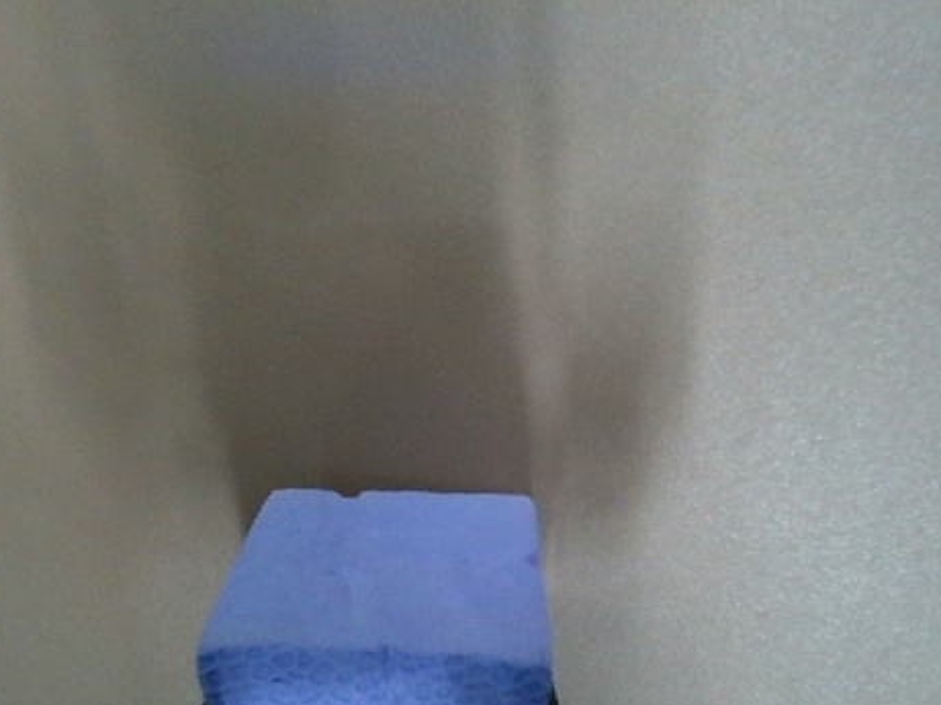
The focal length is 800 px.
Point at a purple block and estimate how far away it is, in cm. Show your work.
Pixel: (375, 646)
Endpoints: (209, 701), (547, 701)
Size in pixels = 547 - 209 = 338 px
Physical size: about 5.3 cm
Distance from the camera = focal length * physical size / size in pixels = 800 * 5.3 / 338 = 12.5 cm
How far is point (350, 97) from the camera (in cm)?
15.6
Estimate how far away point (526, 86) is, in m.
0.148
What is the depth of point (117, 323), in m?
0.183
